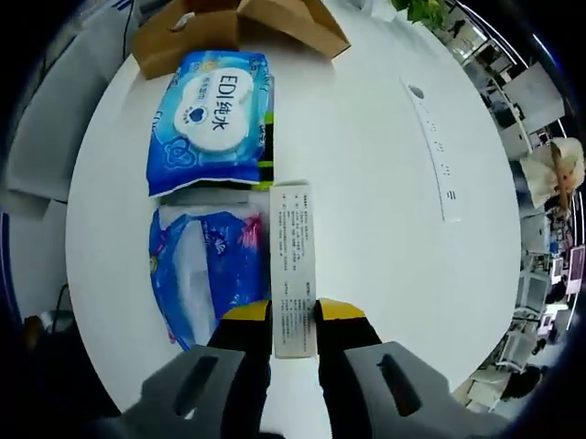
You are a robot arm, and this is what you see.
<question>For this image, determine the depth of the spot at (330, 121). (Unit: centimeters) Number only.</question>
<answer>20.9</answer>
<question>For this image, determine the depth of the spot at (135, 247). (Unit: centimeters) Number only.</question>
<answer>15.2</answer>
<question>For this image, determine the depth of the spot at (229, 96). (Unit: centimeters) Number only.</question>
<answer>15.3</answer>
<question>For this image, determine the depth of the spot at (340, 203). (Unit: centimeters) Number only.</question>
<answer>19.5</answer>
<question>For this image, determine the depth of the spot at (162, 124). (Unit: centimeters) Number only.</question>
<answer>13.3</answer>
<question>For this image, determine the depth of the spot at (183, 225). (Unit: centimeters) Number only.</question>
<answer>11.7</answer>
